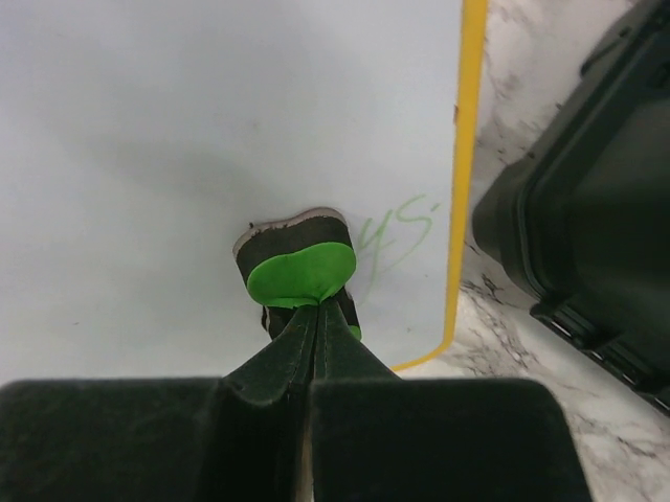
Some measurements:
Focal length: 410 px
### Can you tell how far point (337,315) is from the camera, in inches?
The camera is 4.9 in from point (337,315).

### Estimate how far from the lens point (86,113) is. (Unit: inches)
Approximately 3.8 in.

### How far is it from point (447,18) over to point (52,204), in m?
roughly 0.115 m

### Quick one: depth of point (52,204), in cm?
11.4 cm.

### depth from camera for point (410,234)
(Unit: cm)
Estimated at 14.9 cm.

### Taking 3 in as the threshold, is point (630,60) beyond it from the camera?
yes

